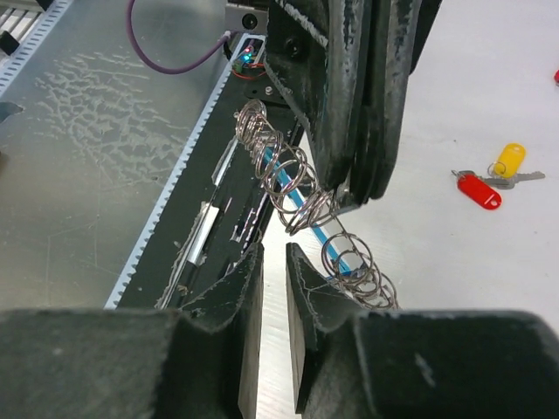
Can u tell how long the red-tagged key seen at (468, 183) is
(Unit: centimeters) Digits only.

5.9

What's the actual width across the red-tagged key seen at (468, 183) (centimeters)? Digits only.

2.3

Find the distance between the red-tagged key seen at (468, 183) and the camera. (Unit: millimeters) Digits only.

367

